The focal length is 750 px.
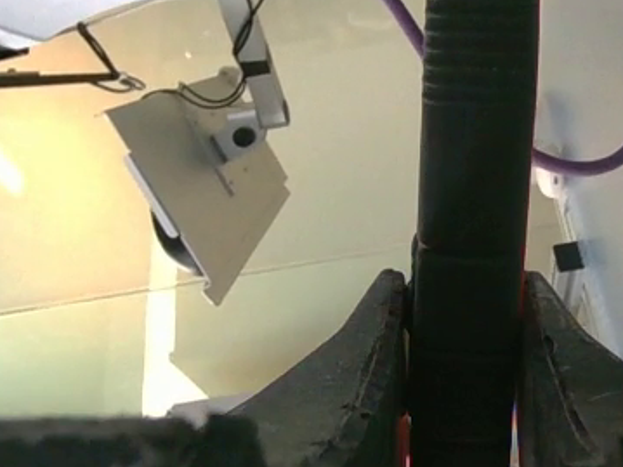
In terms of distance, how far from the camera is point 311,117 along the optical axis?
1.17 metres

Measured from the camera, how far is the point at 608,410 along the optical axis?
7.4cm

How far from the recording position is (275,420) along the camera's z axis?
0.255ft

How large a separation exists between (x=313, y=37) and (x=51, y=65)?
1.053 ft

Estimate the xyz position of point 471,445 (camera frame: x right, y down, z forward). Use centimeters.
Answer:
(2.4, 3.2, 11.1)

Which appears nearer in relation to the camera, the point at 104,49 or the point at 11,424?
the point at 11,424

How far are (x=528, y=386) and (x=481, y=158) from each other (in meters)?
0.03

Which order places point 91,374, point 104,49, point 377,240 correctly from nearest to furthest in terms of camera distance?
point 104,49 → point 377,240 → point 91,374

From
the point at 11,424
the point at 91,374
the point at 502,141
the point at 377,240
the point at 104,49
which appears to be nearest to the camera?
the point at 11,424

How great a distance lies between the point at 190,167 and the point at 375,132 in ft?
1.66

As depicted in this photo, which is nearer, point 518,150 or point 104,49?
point 518,150

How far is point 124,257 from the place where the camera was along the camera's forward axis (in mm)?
1471

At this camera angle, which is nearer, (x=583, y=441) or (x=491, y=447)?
(x=583, y=441)

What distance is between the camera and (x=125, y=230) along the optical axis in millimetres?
1391

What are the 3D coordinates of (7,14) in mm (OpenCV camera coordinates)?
(-130, -97, 355)

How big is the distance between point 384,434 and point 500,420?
0.02 meters

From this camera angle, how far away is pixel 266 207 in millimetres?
929

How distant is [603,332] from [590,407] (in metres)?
0.61

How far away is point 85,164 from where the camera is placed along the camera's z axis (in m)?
1.23

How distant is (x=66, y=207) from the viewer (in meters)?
1.32

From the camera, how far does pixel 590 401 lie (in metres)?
0.08

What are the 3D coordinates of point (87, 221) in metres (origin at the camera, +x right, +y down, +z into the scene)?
(-0.364, -0.023, 1.360)

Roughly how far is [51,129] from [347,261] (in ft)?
2.05
